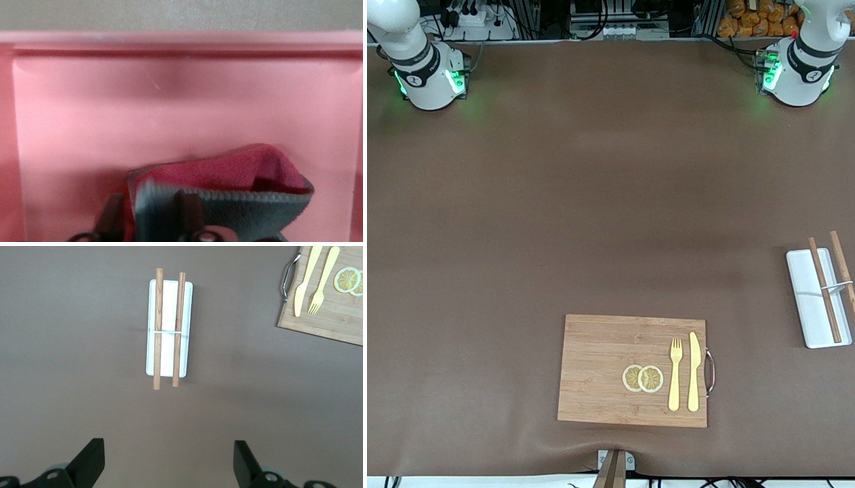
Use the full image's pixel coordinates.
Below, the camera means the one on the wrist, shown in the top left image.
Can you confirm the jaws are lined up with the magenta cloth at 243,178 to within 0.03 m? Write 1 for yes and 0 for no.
0

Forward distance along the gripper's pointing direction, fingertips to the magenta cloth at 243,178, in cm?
2.1

